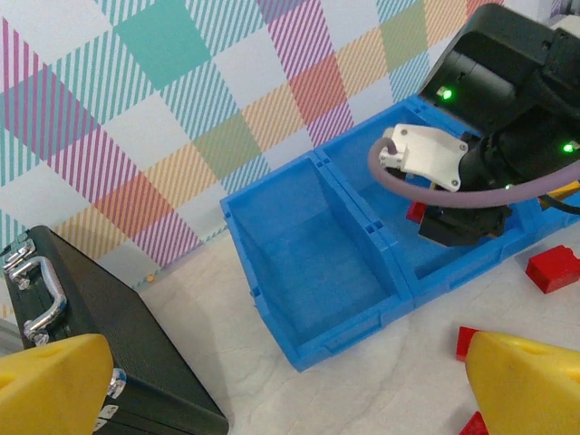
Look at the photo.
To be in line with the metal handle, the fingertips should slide 216 mm left.
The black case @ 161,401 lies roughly 270 mm from the fingertips.
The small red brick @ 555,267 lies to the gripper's right.
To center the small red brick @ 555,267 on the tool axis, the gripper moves 289 mm right and 140 mm down.
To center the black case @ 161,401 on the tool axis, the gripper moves 108 mm left and 205 mm down.
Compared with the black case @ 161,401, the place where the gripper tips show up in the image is higher.
